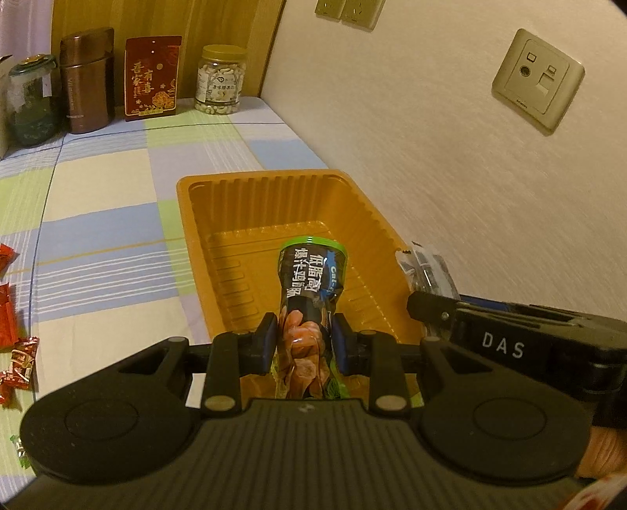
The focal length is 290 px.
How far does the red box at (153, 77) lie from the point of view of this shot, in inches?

It's roughly 16.5 inches from the lens.

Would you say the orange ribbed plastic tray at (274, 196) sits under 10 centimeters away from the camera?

No

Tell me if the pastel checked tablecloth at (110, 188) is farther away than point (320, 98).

No

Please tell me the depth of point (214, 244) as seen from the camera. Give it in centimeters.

It's 31.5 centimeters away.

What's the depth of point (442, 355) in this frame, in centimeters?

Roughly 8.1 centimeters.

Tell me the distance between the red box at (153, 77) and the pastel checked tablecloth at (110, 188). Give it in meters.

Approximately 0.247 meters.

